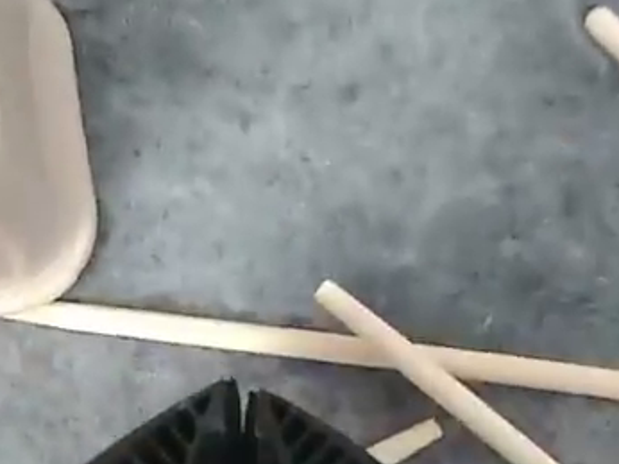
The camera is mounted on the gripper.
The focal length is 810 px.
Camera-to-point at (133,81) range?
16.9 cm
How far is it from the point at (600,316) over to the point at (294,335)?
5.9 cm
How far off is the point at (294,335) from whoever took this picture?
15.6 cm
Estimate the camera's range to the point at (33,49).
16.2 cm
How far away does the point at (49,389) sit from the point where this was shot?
15.6 cm
